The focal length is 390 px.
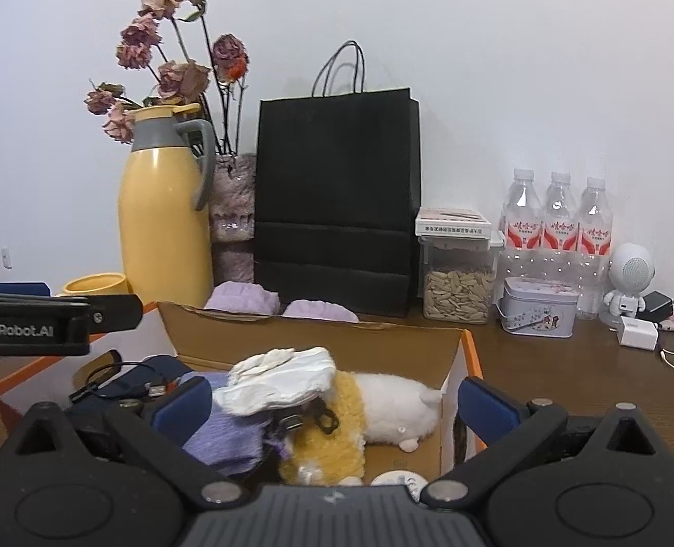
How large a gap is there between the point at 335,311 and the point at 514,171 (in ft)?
1.19

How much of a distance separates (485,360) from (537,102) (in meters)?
0.42

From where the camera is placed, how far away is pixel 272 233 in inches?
24.05

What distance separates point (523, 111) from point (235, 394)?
1.920 feet

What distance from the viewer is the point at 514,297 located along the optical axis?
18.94 inches

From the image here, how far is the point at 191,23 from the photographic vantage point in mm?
666

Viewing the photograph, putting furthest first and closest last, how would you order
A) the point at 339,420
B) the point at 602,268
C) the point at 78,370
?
1. the point at 602,268
2. the point at 78,370
3. the point at 339,420

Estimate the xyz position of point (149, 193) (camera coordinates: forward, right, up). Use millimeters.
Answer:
(475, -255, 110)

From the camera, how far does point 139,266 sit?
49.1 cm

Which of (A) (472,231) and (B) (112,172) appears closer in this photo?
(A) (472,231)

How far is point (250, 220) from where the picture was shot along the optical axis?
0.62 meters

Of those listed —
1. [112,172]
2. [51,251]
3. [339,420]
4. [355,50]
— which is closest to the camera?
[339,420]

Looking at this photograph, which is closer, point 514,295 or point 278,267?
point 514,295

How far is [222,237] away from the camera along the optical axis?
619 millimetres

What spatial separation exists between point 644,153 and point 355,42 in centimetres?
52.2

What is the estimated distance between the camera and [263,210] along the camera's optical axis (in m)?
0.61

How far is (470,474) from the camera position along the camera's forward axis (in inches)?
2.34

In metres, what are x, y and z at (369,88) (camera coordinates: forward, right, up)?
(0.607, 0.055, 0.318)

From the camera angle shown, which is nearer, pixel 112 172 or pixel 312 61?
pixel 312 61

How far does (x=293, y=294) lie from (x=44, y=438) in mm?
548

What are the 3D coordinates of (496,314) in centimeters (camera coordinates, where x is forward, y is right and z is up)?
(54.0, 23.7, -5.9)

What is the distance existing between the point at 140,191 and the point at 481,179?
515 millimetres

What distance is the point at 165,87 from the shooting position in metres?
0.50
